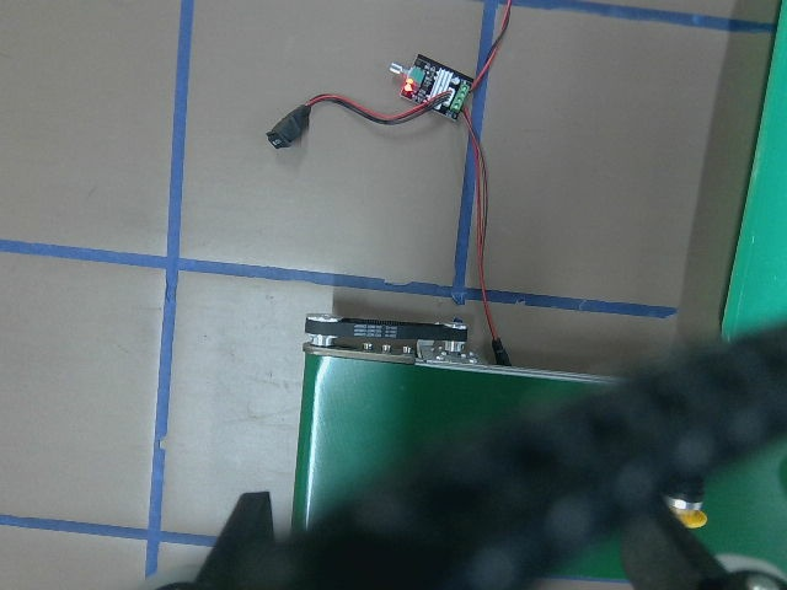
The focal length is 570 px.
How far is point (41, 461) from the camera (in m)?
0.487
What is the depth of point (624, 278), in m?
0.475
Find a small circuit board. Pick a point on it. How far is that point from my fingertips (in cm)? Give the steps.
Where the fingertips would meet: at (441, 501), depth ≈ 16.0 cm
Small circuit board: at (427, 79), depth ≈ 45.2 cm
Ahead = object depth - fingertip depth = 45.2 - 16.0 = 29.2 cm
Right of the fingertips ≈ 1.2 cm
Down from the fingertips ≈ -23.0 cm
Straight-line distance = √(ahead² + right² + down²) = √(29.2² + 1.2² + (-23.0)²) = 37.2 cm
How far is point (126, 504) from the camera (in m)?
0.491
